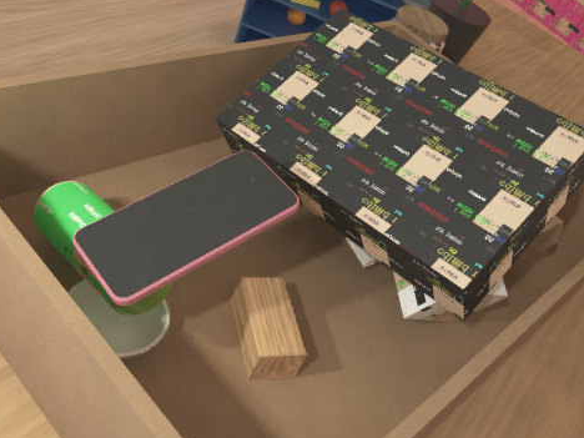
> What is the distance between the camera and the phone at (184, 226)? I need it in m. Roughly is fine.
About 0.47 m
> From this vantage point, how far off is the box at (411, 155)? I need it in m. Roughly is fine.
About 0.55 m
> Which one is closer up, the block at (267, 328) or point (80, 142)?
The block at (267, 328)
> From where the camera stands, is point (176, 246) or point (28, 164) closer?
Point (176, 246)
> In this picture, how far from the camera is point (60, 212)? I need it in m. Roughly is fine.
About 0.51 m
> Taking 1.3 m as the threshold, is point (398, 1) beyond it from the camera?
Yes
> I need to know if point (129, 347) is closer than 0.9 m to the camera.
Yes
> i need the depth for point (114, 252)
I need it in m. Roughly is fine.
About 0.45 m
